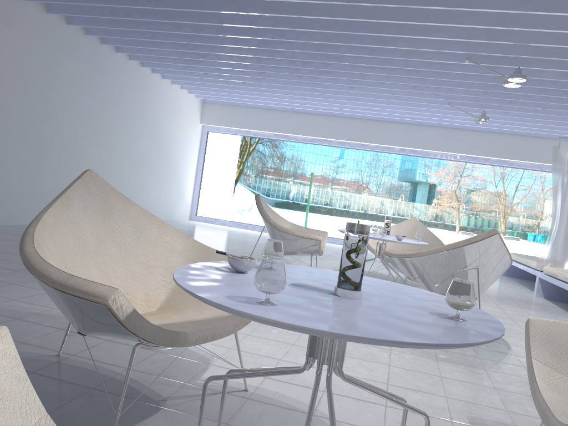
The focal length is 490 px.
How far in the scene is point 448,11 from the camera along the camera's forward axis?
4.28 m

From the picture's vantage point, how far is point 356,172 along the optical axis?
11.1m

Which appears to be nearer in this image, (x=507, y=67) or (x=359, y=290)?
(x=359, y=290)

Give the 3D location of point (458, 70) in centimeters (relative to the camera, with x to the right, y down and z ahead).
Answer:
(198, -162, 559)

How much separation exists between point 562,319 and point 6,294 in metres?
4.60

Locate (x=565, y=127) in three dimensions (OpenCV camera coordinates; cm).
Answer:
(450, -137, 786)

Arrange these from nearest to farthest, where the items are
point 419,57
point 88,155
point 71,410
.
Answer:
1. point 71,410
2. point 419,57
3. point 88,155

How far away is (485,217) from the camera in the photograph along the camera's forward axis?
1049 centimetres

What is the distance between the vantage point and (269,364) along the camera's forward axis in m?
2.23

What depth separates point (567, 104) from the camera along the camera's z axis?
628cm

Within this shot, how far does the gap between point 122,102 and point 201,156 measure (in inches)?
119

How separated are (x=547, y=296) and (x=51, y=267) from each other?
19.9 ft

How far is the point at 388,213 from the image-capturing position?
36.0 ft

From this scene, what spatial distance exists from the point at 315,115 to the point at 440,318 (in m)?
8.68

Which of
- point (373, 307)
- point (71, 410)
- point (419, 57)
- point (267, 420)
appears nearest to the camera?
point (373, 307)

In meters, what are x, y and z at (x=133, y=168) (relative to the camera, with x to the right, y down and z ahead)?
(-2.42, -0.72, 7.92)

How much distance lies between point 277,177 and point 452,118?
452 centimetres

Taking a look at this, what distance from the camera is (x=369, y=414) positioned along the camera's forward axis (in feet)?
6.04

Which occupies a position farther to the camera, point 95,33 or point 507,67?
point 95,33

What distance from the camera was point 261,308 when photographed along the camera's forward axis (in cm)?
97

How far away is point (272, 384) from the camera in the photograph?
2.00 metres

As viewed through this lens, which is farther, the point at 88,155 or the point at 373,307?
the point at 88,155

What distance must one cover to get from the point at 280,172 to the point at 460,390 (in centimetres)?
950
